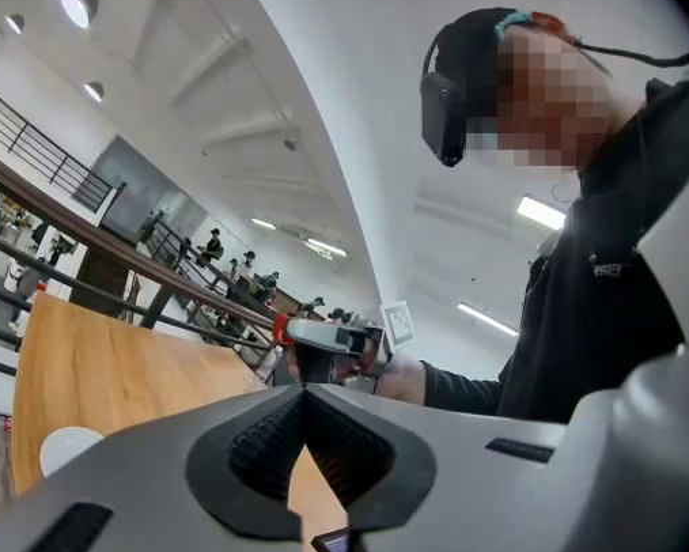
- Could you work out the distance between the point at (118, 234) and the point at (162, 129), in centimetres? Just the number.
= 281.9
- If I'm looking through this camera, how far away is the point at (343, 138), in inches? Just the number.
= 45.3
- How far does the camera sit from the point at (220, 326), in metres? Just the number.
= 2.108
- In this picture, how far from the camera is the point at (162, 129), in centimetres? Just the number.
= 301.4
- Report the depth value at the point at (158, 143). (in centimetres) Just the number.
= 310.7
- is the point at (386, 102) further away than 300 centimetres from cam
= No.
